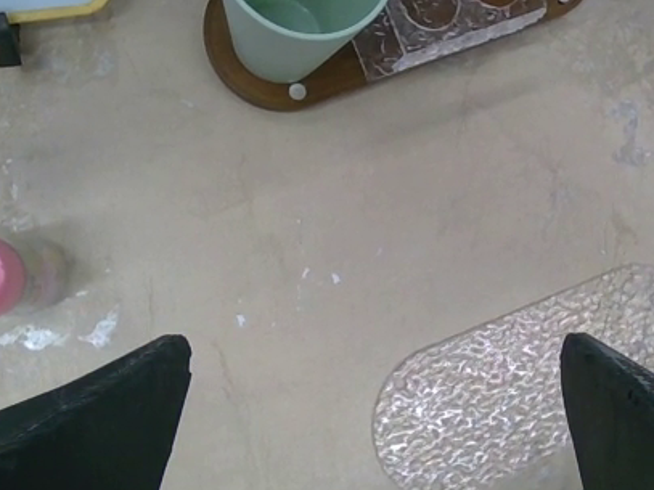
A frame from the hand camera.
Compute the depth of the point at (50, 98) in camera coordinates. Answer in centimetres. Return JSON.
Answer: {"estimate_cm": 42.2}
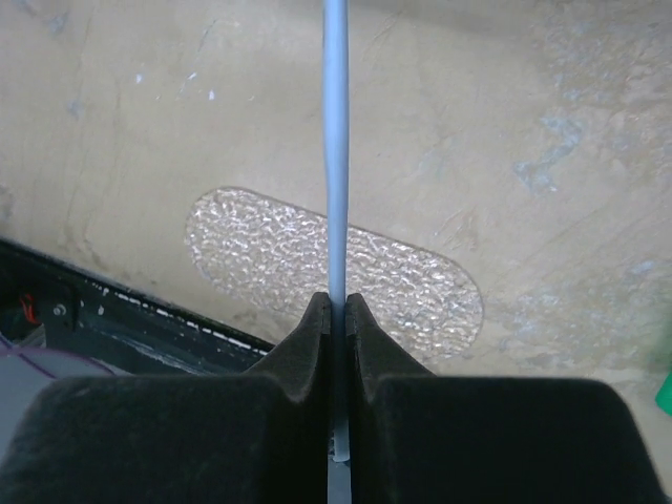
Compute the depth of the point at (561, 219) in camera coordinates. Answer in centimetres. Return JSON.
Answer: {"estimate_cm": 31.9}
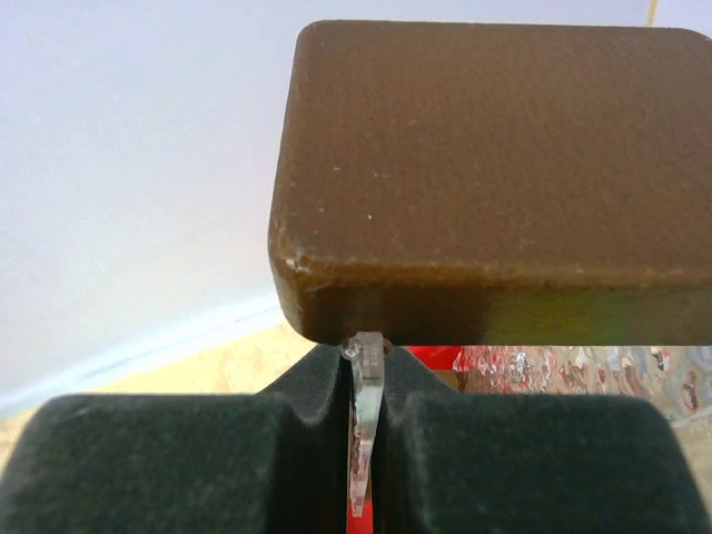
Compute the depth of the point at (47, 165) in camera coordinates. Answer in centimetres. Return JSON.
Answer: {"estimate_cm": 23.9}
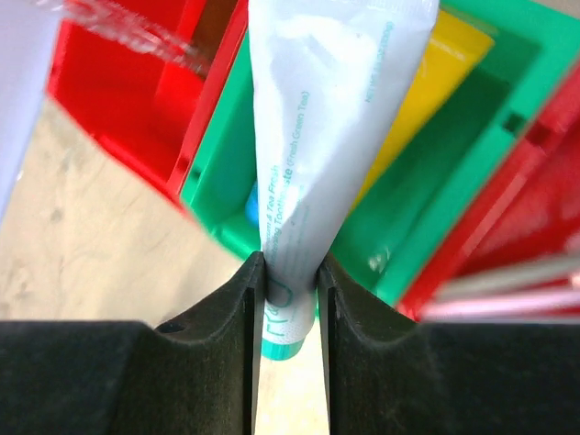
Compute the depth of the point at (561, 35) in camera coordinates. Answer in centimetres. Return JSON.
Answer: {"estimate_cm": 11.5}
